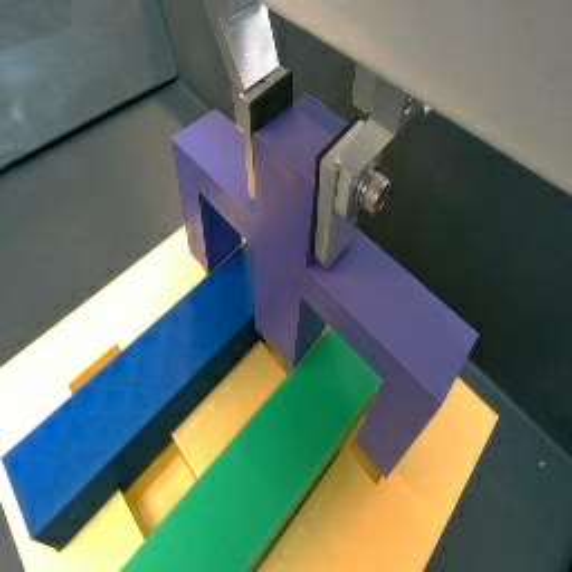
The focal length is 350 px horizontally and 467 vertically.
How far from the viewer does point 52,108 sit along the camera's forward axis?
0.391 m

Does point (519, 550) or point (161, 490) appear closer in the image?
point (161, 490)

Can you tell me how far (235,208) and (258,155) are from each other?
3.3 cm

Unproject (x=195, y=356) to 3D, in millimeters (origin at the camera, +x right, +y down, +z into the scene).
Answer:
(-47, 30, 194)

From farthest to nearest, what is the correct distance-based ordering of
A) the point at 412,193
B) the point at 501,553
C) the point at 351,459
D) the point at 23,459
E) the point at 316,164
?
1. the point at 412,193
2. the point at 501,553
3. the point at 351,459
4. the point at 23,459
5. the point at 316,164

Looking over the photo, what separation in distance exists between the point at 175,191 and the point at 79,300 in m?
0.126

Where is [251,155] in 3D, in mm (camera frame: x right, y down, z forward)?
(-11, -38, 135)

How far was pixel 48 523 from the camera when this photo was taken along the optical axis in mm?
154

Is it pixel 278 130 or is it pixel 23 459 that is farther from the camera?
pixel 23 459

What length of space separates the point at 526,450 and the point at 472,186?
154 mm

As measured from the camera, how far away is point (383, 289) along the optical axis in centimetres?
13.6

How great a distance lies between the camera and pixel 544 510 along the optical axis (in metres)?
0.240

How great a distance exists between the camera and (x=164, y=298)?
0.243 metres

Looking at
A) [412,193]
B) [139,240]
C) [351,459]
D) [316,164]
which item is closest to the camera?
[316,164]

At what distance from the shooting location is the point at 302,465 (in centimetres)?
17.0

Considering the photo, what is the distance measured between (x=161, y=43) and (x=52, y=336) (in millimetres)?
347

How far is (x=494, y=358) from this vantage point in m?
0.277

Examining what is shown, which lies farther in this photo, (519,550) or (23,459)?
(519,550)

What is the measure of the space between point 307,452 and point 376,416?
0.138 ft

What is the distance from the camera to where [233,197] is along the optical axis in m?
0.157

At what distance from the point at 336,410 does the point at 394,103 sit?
12.3cm

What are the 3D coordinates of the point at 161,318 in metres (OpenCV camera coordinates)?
(-0.069, 0.014, 0.204)

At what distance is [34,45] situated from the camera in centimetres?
38.3
